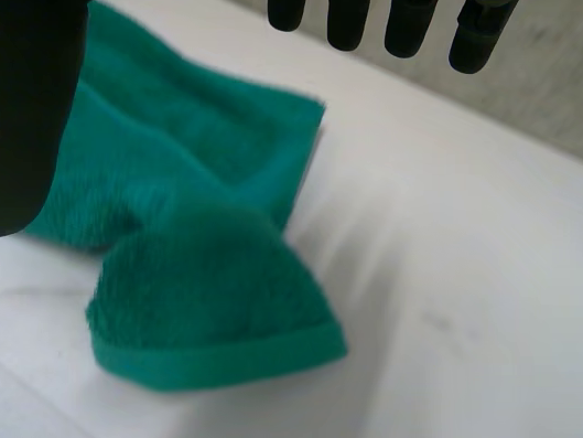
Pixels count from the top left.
the point at [25, 330] distance to camera:
19 cm
distance from camera to the point at [500, 377]:
25 cm
the point at [468, 138] depth (from camera):
49 cm
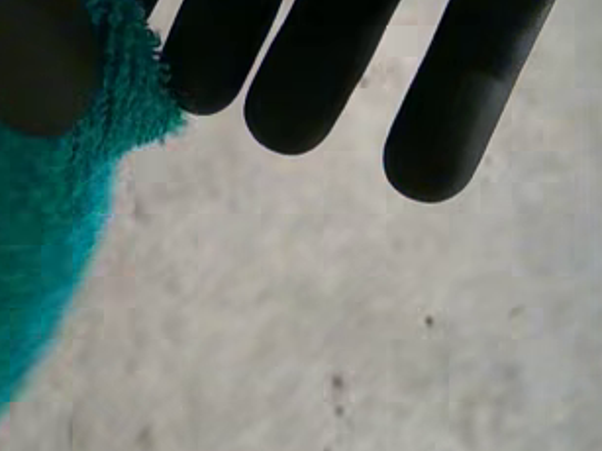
the point at [514, 432] distance to camera:
79 cm
distance from camera to the point at [367, 134]:
73 cm
the point at [557, 36] depth (from camera):
94 cm
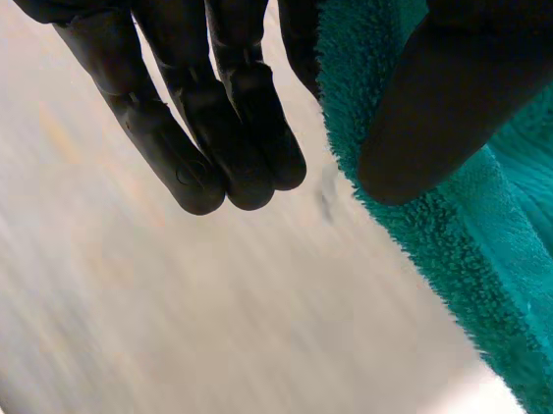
the point at [96, 362] distance to camera:
47 cm
distance from camera to the point at [91, 328]:
48 cm
the point at [307, 390] depth (from camera):
49 cm
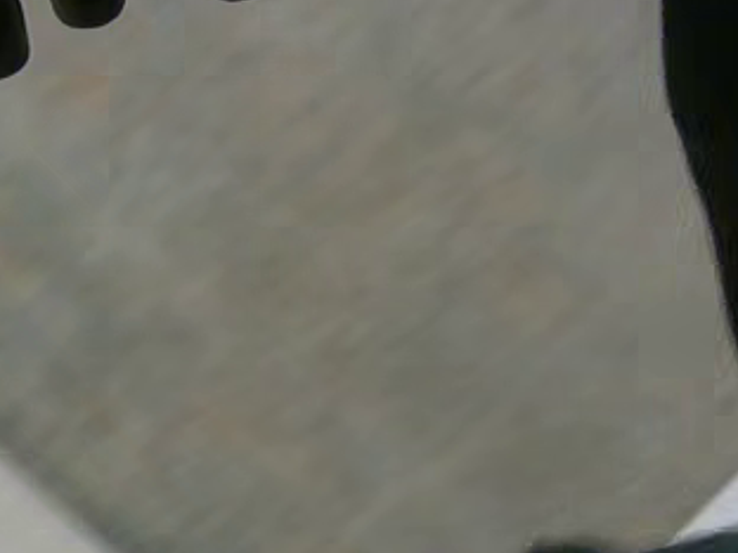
the point at [1, 287] distance to camera:
48 cm
distance from camera to the point at [502, 41]:
50 cm
the point at [83, 43] depth (from camera):
48 cm
